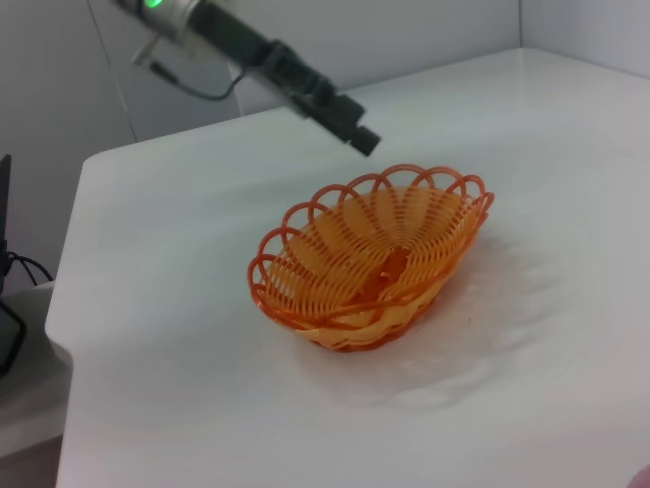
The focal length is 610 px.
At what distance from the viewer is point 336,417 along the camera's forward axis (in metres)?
0.290

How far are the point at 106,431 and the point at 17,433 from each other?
43.3 centimetres

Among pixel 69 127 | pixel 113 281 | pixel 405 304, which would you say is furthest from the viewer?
pixel 69 127

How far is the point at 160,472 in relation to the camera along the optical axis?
28.1 cm

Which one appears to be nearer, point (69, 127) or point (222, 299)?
point (222, 299)

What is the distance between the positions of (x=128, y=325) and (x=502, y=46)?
2.131 feet

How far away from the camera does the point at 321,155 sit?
23.99 inches

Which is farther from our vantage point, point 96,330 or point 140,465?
point 96,330

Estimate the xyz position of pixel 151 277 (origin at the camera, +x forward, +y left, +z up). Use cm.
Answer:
(44.8, 13.1, -2.3)

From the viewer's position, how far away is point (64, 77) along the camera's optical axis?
3.374 ft

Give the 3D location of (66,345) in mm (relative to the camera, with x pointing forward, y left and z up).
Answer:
(388, 166, -62)

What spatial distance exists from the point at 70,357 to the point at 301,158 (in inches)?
12.16

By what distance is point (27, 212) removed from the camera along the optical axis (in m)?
1.124

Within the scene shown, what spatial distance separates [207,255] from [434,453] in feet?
0.837

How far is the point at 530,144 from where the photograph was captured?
0.534 metres

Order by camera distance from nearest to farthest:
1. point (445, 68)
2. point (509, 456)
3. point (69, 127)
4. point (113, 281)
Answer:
point (509, 456), point (113, 281), point (445, 68), point (69, 127)

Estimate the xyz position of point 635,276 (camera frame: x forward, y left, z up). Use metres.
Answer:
(0.345, -0.169, -0.017)

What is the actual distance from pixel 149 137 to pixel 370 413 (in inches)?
36.30

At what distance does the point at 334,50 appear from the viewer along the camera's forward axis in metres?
0.787

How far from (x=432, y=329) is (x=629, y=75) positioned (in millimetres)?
463

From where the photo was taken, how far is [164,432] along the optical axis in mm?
303

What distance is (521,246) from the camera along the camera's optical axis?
15.49 inches

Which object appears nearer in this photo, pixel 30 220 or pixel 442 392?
pixel 442 392
